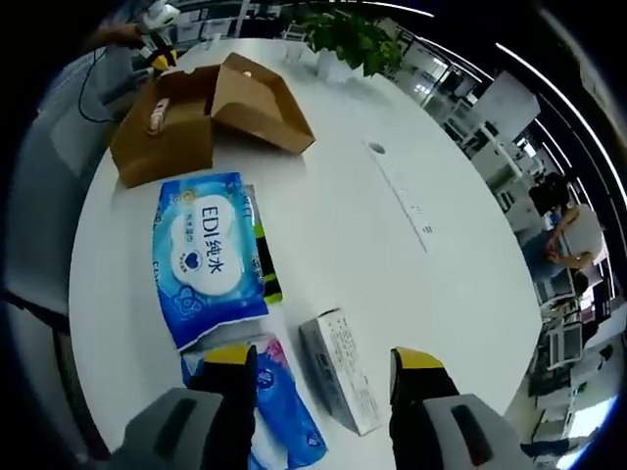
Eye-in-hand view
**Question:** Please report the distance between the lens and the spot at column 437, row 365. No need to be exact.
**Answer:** About 8 cm from the camera.

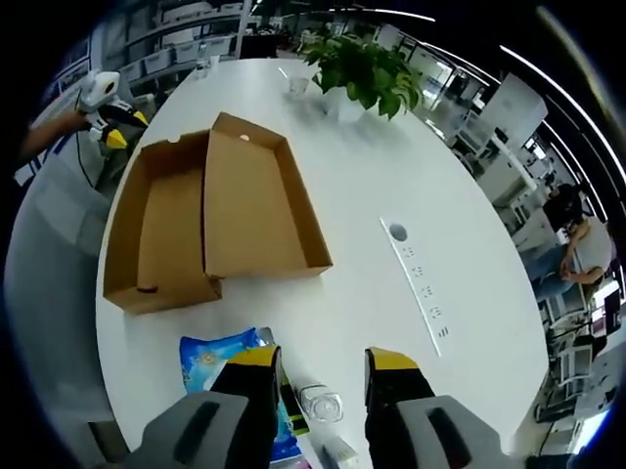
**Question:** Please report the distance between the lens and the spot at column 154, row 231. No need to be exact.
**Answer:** About 27 cm from the camera.

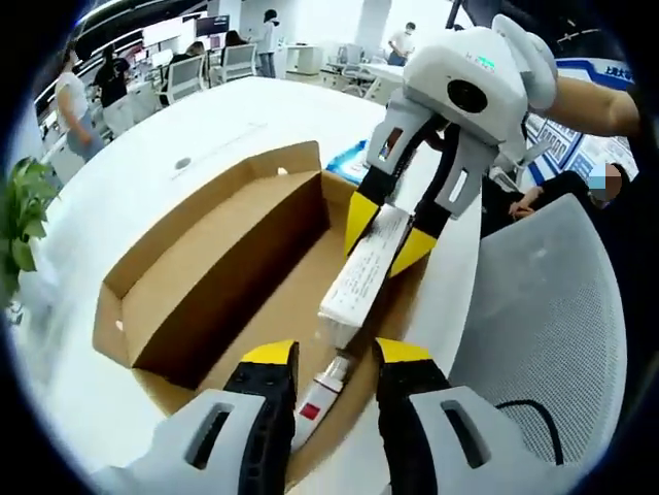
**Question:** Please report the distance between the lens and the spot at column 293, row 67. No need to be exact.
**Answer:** About 341 cm from the camera.

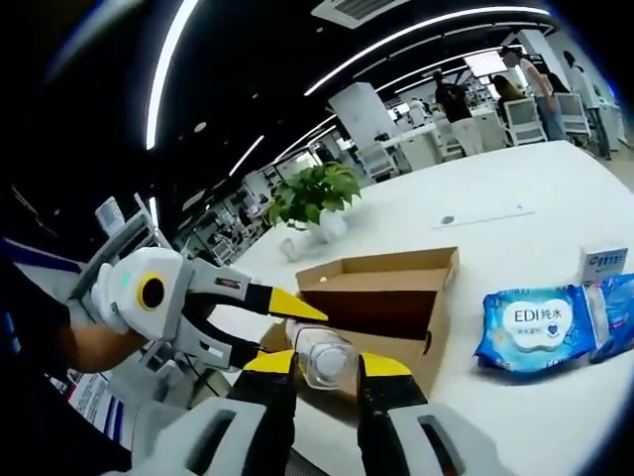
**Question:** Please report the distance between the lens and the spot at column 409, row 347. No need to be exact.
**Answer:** About 28 cm from the camera.

